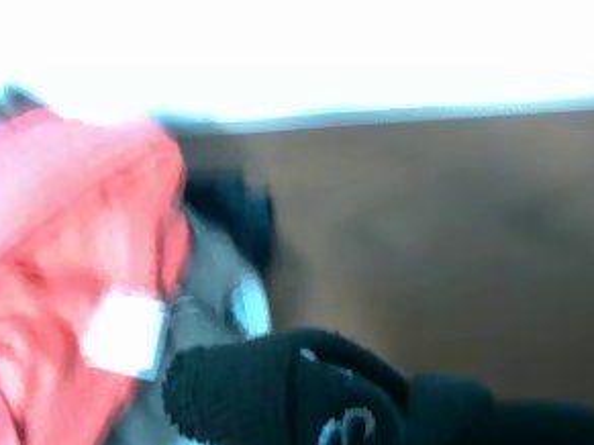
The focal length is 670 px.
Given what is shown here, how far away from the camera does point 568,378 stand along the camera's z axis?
38.2cm

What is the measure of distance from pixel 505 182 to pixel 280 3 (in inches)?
7.64

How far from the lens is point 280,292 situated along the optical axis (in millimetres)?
440

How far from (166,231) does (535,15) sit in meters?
0.271

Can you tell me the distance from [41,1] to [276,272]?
0.739 ft

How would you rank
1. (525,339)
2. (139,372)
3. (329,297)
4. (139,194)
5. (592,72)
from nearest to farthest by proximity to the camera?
(139,372) < (139,194) < (525,339) < (329,297) < (592,72)

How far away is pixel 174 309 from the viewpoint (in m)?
0.333

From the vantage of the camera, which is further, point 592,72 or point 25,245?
point 592,72

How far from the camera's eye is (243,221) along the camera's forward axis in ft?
1.430

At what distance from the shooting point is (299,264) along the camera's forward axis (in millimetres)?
449

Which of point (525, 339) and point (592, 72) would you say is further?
point (592, 72)

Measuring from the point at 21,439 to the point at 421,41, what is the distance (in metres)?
0.332

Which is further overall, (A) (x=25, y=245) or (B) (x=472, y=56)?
(B) (x=472, y=56)

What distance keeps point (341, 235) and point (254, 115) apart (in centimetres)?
12.4

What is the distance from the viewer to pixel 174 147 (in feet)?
1.111

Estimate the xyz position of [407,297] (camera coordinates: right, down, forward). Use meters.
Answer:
(0.072, 0.048, 0.425)

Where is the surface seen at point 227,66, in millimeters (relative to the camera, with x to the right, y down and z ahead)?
(-47, -108, 469)

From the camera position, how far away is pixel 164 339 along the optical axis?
0.328m

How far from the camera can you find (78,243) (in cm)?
34.2

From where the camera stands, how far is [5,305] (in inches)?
12.55

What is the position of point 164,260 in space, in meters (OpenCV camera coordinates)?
(-0.066, 0.019, 0.339)

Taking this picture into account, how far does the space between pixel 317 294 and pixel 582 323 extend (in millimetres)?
169

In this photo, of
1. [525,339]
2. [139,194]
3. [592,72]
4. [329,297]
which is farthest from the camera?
[592,72]
